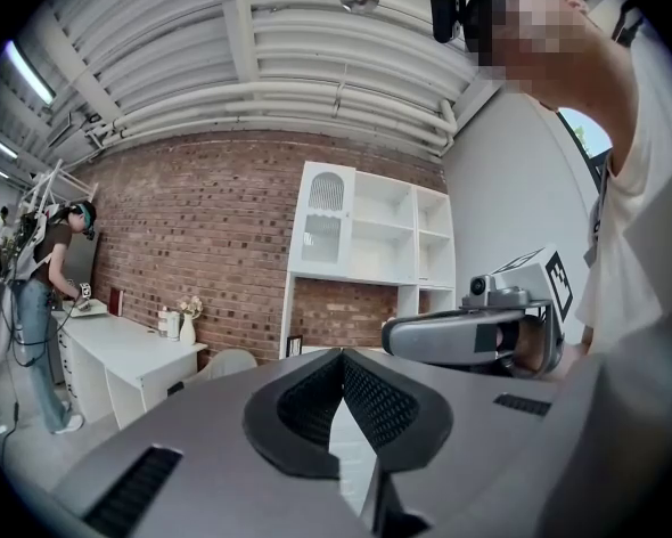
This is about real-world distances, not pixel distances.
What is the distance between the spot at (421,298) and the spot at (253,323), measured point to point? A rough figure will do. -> 46 inches
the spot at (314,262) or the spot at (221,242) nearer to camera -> the spot at (314,262)
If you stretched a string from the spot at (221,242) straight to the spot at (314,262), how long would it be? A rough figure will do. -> 30 inches
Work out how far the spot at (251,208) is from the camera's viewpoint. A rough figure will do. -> 44 inches
